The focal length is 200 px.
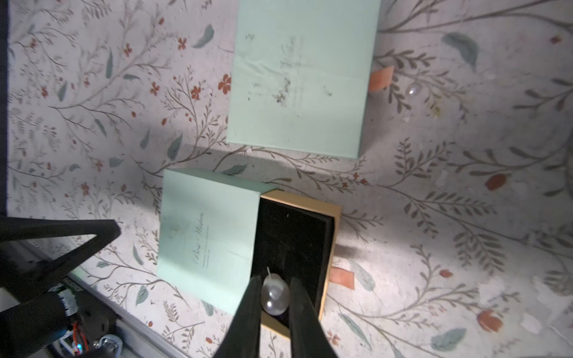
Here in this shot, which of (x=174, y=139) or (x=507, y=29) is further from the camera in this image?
(x=174, y=139)

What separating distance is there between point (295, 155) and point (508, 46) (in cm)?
13.8

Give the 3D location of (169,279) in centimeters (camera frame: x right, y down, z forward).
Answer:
(-9.4, 8.4, 17.5)

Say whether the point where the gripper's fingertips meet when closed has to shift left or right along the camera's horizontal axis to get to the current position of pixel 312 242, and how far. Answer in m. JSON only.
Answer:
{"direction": "right", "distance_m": 0.021}

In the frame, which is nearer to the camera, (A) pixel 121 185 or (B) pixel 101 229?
(B) pixel 101 229

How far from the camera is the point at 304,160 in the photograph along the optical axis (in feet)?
0.530

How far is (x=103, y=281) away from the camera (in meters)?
0.271

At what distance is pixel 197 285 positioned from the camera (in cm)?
16.4

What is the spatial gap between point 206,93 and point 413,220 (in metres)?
0.199

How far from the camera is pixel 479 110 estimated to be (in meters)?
0.120

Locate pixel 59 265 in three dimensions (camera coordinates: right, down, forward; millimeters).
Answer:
(-161, 62, 148)

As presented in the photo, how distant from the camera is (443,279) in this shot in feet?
0.430

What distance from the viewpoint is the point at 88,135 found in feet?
0.878

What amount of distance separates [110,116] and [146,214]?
0.124m

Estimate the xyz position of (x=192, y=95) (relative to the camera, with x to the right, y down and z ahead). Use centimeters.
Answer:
(-8.5, -7.5, 20.0)

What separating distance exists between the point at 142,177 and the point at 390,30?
26.8 cm

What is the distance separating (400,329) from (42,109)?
20.47 inches

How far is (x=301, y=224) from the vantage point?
128 millimetres

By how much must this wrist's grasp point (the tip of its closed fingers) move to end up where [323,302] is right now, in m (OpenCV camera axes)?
(0.030, 0.027, 0.037)

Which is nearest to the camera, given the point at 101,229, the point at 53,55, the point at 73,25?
the point at 101,229

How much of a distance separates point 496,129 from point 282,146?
0.127 meters

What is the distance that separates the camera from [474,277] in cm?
12.5

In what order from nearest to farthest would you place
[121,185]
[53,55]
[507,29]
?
[507,29] < [121,185] < [53,55]

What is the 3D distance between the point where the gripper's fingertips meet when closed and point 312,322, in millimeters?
29

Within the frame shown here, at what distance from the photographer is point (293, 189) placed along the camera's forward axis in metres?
0.166

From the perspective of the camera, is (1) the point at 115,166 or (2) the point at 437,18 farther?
(1) the point at 115,166

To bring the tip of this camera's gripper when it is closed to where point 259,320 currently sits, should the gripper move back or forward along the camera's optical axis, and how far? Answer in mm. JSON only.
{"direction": "back", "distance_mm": 22}
